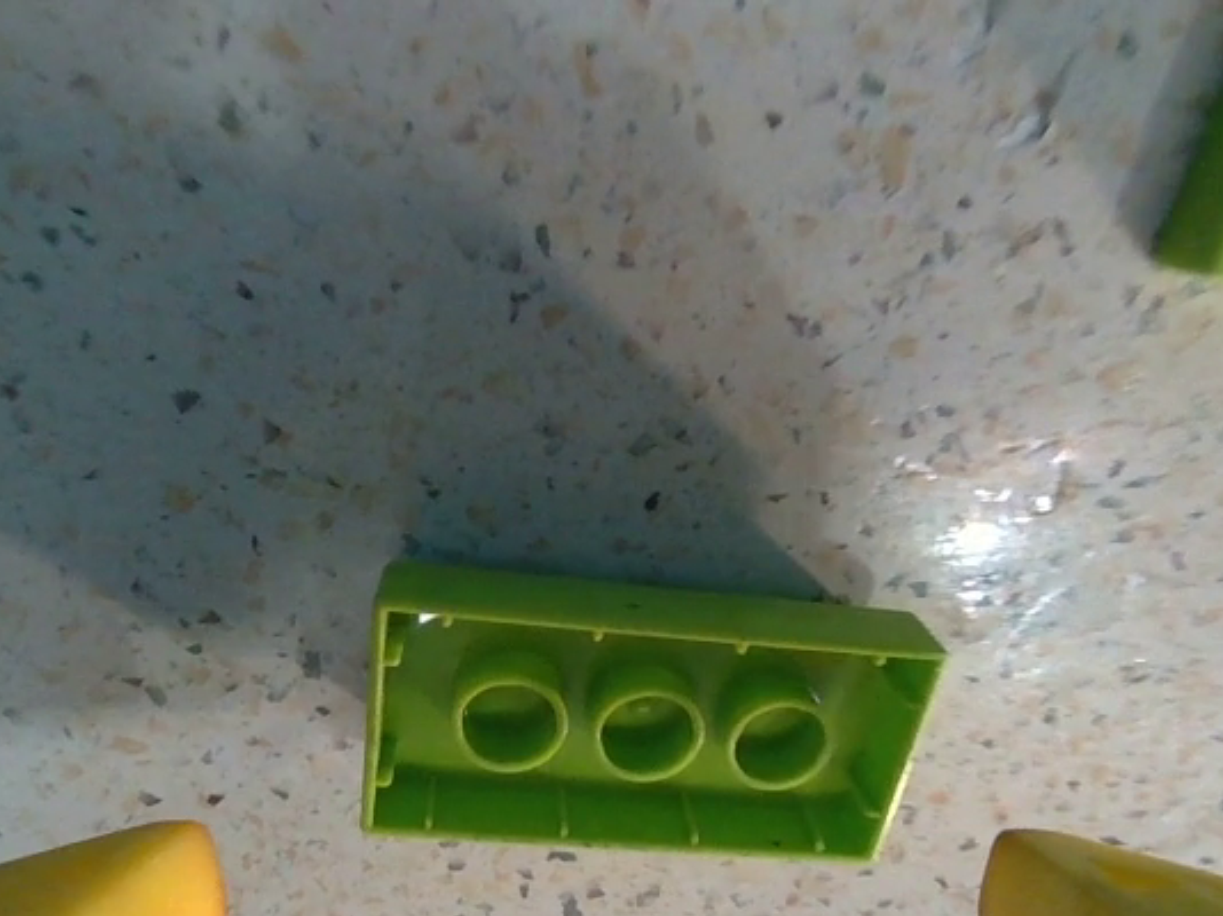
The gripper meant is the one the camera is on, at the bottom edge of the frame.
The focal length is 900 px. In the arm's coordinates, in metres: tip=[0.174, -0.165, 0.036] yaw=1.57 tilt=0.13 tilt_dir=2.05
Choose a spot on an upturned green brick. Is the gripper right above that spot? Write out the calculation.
Upturned green brick: pixel (644, 738)
Going straight down, the gripper lands at: (583, 775)
Offset right in the image ≈ 0.007 m
Offset up in the image ≈ 0.004 m
Image right, in the arm's axes = (cos(yaw), sin(yaw)) = (cos(1.57), sin(1.57)) = (0.001, 1.000)
Image up, in the arm's axes = (-sin(yaw), cos(yaw)) = (-1.000, 0.001)
Move = offset right × image right + offset up × image up = 0.007 × (0.001, 1.000) + 0.004 × (-1.000, 0.001) = (-0.004, 0.007) m
Goal = tip + move = (0.174, -0.165) + (-0.004, 0.007) = (0.170, -0.158) m
Length of the move = √((-0.004)² + 0.007²) = 0.008 m
Lined up (within 0.02 m)? 0.008 < 0.02, so yes
